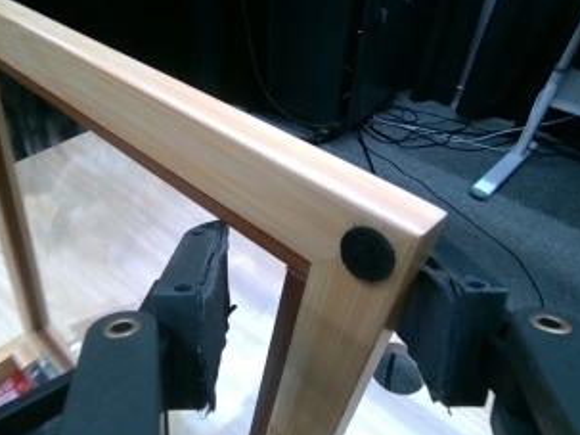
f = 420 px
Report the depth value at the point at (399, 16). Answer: 1.62 metres
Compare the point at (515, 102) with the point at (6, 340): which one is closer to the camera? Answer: the point at (6, 340)
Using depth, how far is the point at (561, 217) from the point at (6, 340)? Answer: 1.69 metres
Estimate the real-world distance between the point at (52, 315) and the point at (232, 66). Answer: 1.46 metres
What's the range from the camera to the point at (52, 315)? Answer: 0.28 metres
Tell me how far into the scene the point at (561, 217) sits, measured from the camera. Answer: 1.52 metres
